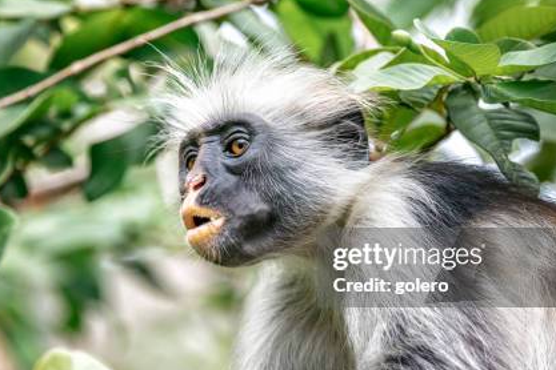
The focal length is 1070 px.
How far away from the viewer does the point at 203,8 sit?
5.62 meters

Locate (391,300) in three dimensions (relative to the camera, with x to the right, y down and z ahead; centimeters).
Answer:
(42, 43, 401)

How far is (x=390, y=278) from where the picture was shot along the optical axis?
4061mm

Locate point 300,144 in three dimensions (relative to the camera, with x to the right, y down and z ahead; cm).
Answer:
(10, -18, 483)

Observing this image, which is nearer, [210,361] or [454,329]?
[454,329]

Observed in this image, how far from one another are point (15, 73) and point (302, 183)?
1707 millimetres

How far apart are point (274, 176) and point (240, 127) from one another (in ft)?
0.89

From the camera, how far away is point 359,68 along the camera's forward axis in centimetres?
376

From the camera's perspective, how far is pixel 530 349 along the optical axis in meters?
3.93

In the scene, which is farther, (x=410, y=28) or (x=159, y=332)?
(x=159, y=332)

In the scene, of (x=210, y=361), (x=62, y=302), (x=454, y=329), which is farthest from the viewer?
(x=210, y=361)

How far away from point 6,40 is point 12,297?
385cm

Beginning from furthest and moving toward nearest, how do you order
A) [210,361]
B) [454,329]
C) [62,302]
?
[210,361], [62,302], [454,329]

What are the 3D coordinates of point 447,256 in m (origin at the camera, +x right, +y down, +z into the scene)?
(0.63, 0.27, 4.01)

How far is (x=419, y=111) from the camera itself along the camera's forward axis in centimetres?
442

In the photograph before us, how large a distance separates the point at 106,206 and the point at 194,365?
5.29m

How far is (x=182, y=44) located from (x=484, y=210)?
2131mm

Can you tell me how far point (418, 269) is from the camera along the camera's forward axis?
4.01 metres

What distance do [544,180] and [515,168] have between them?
4.69 feet

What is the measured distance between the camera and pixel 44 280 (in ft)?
28.6

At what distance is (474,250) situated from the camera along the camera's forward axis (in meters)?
3.99

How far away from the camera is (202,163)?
4.45 metres

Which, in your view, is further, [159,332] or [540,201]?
[159,332]
